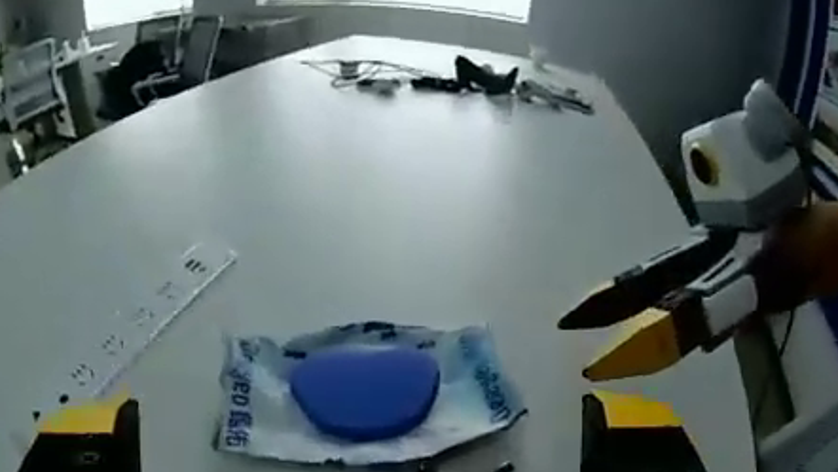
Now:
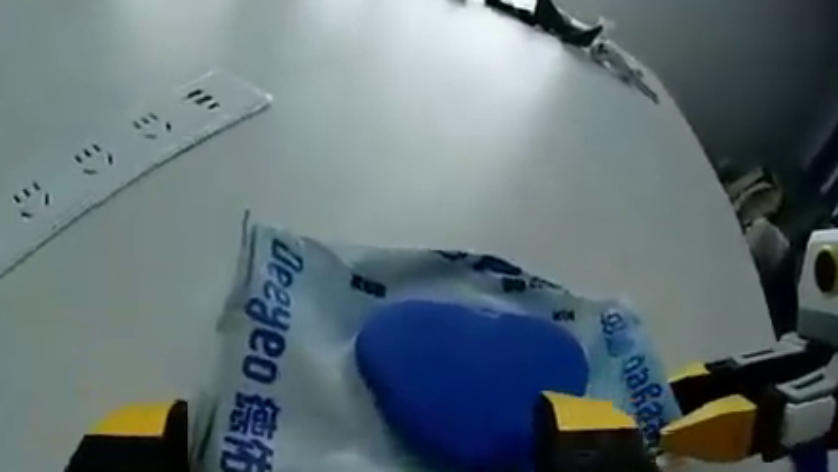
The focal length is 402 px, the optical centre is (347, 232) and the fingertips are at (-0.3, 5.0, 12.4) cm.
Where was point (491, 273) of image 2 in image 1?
[374, 331]
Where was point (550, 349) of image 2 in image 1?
[407, 366]
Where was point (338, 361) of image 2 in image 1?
[281, 394]
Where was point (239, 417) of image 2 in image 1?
[232, 421]
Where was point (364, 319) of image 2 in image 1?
[292, 371]
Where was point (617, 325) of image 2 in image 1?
[472, 342]
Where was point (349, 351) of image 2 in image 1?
[287, 389]
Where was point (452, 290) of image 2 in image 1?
[347, 346]
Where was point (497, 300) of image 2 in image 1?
[376, 346]
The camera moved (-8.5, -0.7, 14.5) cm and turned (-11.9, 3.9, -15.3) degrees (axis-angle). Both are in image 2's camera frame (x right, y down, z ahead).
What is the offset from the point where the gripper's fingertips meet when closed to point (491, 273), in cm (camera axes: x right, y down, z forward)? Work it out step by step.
Same point in image 1: (374, 331)
Lens distortion: small
Without the rotation = (374, 331) rotated by (11.9, -3.9, 15.3) degrees = (331, 246)
Disparity in x = 331 - 491 = -160 px
Pixels from centre = 331 - 347 = -16 px
Depth = (focal length * move right - pixels from centre * move ahead) / disparity = (402 * (-8.5) - (-16) * 14.5) / (-160) = (-3417 - (-232)) / (-160) = -3185 / (-160) = 19.9 cm
Right of the camera ≈ 7.5 cm
Down from the camera ≈ 2.2 cm
From the fingertips = (right, down, depth) - fingertips = (7.5, 2.2, 19.9) - (-0.3, 5.0, 12.4) = (7.8, -2.8, 7.5) cm
Would closing now pinch that exact spot? no
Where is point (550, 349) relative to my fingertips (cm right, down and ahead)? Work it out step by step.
Same point in image 1: (407, 366)
Lens distortion: too large to triangulate
Depth by eye ≈ 15.6 cm
Right of the camera ≈ 9.0 cm
Down from the camera ≈ 5.2 cm
From the fingertips = (right, down, depth) - fingertips = (9.0, 5.2, 15.6) - (-0.3, 5.0, 12.4) = (9.3, 0.2, 3.2) cm
Would closing now pinch that exact spot? no
